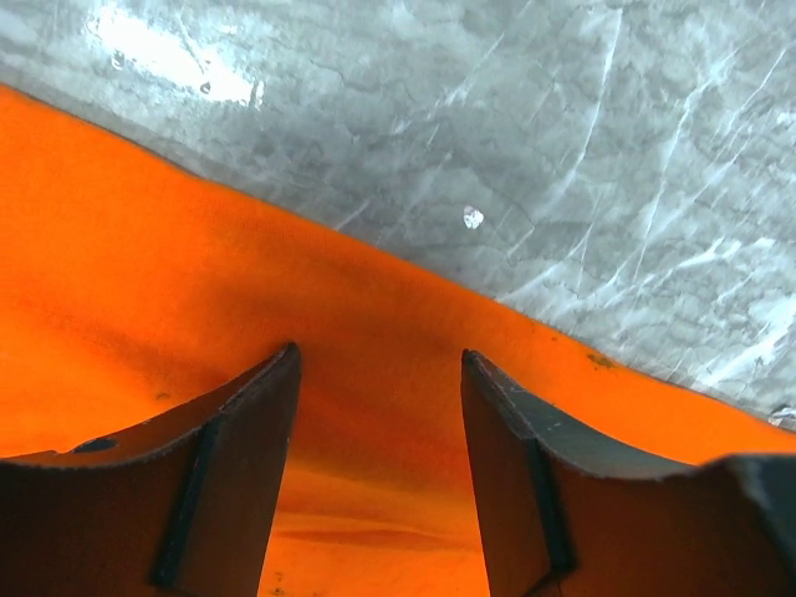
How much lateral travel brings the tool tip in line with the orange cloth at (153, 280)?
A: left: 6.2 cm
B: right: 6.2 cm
A

